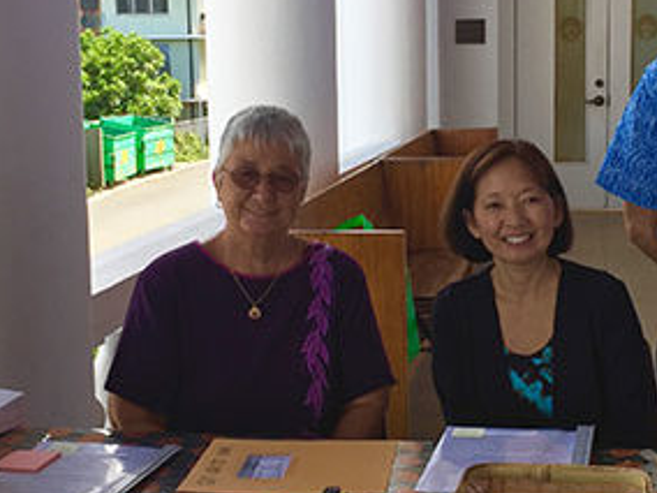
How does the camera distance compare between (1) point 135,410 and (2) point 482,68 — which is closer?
(1) point 135,410

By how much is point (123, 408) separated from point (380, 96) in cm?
521

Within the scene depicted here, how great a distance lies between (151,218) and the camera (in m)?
4.20

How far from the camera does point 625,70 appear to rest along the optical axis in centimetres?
844

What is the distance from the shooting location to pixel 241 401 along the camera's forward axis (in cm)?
204

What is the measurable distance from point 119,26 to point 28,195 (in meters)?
2.11

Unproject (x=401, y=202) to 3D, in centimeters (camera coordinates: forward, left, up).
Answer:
(530, -34, 20)

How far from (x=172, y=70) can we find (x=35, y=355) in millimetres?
2202

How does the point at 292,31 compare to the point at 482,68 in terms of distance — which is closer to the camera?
the point at 292,31

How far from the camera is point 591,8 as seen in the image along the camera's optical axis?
8407 millimetres

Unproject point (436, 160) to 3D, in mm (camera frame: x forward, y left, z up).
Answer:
(5256, -495, 393)

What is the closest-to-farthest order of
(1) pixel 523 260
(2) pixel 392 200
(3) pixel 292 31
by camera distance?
(1) pixel 523 260 → (3) pixel 292 31 → (2) pixel 392 200

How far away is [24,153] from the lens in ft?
7.43

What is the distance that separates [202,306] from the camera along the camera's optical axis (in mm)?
2055

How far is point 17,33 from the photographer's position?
7.25 feet

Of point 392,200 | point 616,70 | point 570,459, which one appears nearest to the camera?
point 570,459

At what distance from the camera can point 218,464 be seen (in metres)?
1.67

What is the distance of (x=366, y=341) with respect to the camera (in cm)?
210

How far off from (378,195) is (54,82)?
9.37ft

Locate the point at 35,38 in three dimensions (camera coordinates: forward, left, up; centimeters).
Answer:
(226, 57, 41)

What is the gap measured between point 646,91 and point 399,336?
133 cm

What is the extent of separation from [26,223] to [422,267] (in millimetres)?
2591

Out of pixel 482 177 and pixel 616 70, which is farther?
pixel 616 70
